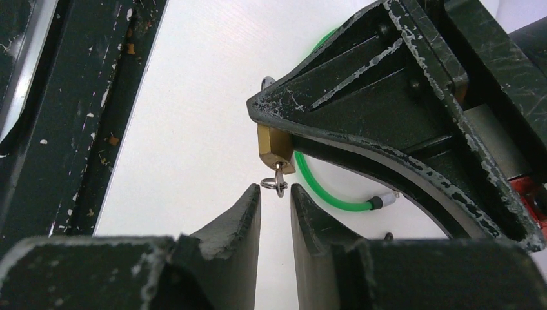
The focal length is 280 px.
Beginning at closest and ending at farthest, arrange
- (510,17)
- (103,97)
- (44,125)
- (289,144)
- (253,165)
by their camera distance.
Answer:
(289,144) < (44,125) < (103,97) < (253,165) < (510,17)

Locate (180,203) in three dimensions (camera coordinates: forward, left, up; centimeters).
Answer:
(28.7, 9.8, -4.9)

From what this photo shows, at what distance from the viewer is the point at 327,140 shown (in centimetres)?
11.7

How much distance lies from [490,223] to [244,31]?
297mm

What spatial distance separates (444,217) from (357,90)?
0.234 ft

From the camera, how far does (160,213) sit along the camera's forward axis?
0.277 meters

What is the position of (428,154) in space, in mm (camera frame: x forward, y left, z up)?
(94, -52, 0)

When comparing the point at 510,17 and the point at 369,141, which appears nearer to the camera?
the point at 369,141

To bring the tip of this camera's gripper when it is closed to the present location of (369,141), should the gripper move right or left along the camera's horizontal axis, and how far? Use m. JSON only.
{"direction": "right", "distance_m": 0.035}

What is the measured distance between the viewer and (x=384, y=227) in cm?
49.7

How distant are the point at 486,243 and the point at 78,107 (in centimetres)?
27.6

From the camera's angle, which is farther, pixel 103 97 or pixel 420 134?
pixel 103 97

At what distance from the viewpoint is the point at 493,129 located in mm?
94

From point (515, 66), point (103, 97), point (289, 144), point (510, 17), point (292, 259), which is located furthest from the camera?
point (510, 17)

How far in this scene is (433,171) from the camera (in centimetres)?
8.5

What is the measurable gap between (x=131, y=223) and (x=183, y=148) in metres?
0.086

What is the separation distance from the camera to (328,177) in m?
0.404

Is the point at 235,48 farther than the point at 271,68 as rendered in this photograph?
No

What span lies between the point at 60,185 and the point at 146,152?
7.1 centimetres

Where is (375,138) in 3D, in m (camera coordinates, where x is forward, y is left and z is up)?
(0.108, -0.039, 0.007)

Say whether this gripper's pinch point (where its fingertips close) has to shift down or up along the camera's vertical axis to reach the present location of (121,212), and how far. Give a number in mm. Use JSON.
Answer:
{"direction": "down", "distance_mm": 35}

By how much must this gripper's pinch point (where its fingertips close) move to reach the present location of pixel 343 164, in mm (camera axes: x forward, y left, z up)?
(6, -39, 13)

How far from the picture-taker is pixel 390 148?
95 millimetres

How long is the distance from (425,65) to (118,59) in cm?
24.8

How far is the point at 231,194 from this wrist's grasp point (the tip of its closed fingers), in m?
0.179

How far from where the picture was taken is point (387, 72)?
11.1 centimetres

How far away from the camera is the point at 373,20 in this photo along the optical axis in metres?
0.115
